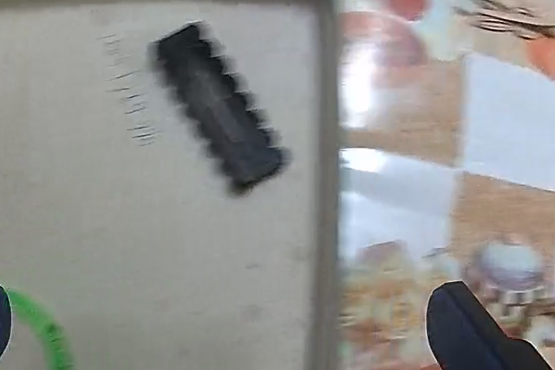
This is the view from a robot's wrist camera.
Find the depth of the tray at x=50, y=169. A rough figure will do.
Roughly 21 cm.
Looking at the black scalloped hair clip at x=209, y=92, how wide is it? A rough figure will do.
Roughly 2 cm.
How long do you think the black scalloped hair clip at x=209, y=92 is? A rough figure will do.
Roughly 7 cm.
